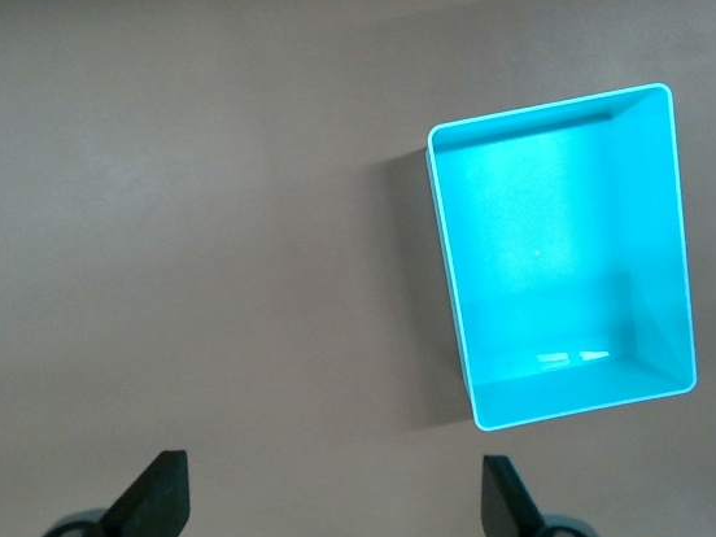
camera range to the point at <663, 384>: 536 millimetres.
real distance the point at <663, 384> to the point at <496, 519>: 512 millimetres.
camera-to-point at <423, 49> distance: 572 millimetres.
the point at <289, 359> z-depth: 621 millimetres.
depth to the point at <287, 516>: 648 millimetres.
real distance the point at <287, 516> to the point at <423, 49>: 602 millimetres.
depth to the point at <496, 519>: 127 millimetres.
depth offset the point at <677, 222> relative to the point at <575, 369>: -110 millimetres.
